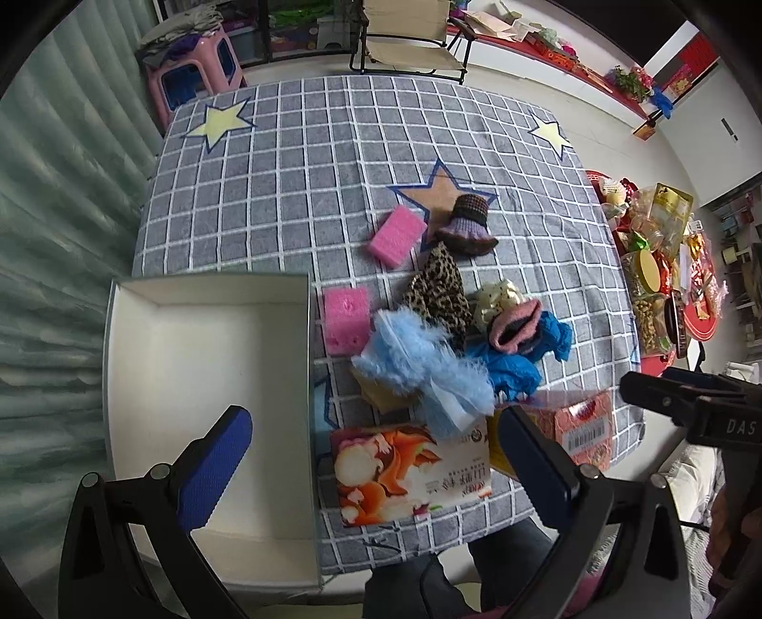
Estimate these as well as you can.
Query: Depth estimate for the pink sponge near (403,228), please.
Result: ~322 mm
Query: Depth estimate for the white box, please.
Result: ~284 mm
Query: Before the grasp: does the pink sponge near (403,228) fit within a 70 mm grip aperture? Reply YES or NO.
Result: YES
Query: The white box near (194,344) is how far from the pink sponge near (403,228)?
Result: ~272 mm
